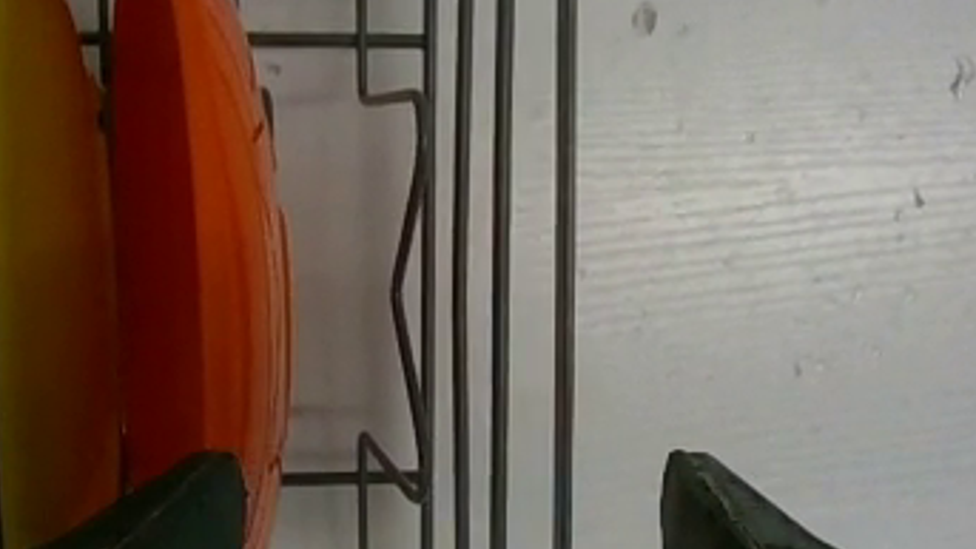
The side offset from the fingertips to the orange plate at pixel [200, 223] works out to 0.036 m left.
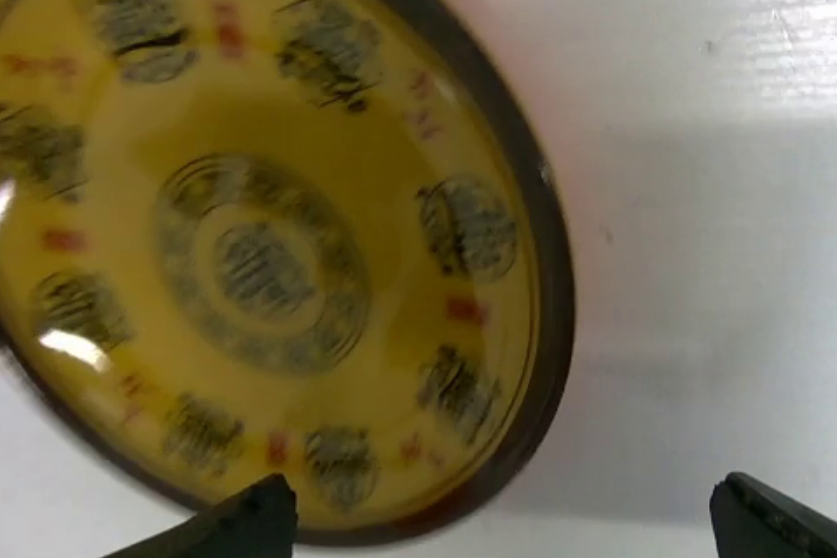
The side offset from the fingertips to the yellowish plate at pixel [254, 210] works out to 0.054 m left.
